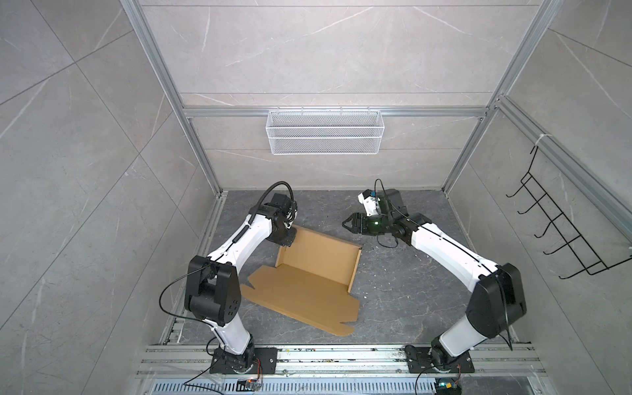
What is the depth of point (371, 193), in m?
0.783
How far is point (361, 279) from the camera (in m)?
0.930
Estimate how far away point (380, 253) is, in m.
0.997
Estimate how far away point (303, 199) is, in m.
1.197
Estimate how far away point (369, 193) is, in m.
0.782
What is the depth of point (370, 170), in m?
1.190
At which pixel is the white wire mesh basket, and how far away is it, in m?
(288, 131), 0.919 m
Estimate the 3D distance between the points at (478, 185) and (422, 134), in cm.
32.8
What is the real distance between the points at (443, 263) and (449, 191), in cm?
85.6
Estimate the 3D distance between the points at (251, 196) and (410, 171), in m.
0.807
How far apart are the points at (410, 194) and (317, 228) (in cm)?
52.3
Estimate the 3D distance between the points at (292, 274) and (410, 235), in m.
0.503
